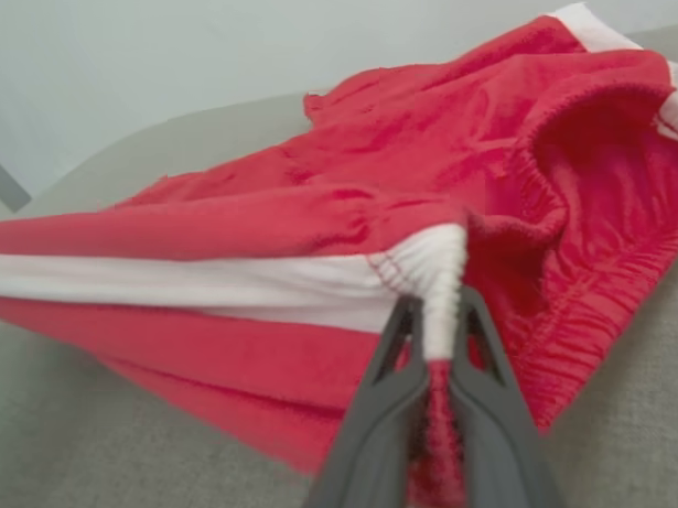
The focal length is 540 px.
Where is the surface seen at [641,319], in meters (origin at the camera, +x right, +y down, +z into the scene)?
(0.090, 0.020, 0.151)

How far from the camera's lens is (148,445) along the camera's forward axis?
0.22 meters

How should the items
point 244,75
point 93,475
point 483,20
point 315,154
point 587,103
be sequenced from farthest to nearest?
point 244,75, point 483,20, point 315,154, point 93,475, point 587,103

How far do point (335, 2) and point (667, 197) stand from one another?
61.9 centimetres

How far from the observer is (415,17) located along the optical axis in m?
0.65

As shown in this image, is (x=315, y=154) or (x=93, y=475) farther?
(x=315, y=154)

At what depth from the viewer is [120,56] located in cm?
93.6

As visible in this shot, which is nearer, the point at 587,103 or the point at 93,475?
the point at 587,103

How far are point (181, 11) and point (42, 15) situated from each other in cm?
28.3

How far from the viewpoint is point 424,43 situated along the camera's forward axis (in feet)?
2.21

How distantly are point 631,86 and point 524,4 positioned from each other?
490 millimetres

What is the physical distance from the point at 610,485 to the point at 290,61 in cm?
75.2

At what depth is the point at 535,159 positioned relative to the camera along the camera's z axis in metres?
0.17

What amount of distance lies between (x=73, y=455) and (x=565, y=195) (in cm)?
21.0

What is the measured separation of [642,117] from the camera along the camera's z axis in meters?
0.17

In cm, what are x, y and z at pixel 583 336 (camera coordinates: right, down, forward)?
(6.7, 2.4, 14.2)

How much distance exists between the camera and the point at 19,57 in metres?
1.05

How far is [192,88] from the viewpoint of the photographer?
3.005ft

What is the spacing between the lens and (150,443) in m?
0.22

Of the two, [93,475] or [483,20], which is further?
[483,20]

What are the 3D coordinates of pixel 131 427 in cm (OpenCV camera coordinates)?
(-7.8, 6.6, 22.9)

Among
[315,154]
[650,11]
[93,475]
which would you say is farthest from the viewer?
[650,11]

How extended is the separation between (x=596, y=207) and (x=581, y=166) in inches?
0.61
